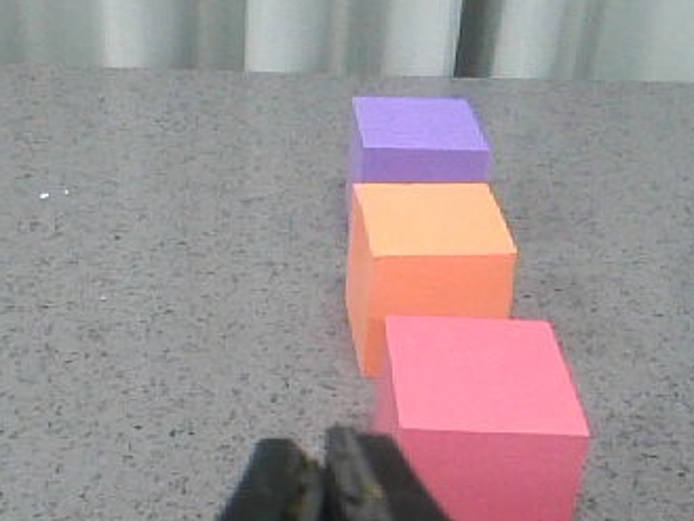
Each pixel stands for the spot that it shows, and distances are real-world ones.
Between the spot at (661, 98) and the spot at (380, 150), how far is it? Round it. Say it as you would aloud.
Thirty centimetres.
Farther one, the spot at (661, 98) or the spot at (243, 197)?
The spot at (661, 98).
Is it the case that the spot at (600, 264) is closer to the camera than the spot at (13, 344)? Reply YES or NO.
NO.
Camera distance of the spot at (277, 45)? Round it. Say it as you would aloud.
Seventy centimetres.
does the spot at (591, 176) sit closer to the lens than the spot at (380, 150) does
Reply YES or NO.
NO.
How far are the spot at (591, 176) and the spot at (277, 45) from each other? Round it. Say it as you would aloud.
Twenty-three centimetres.
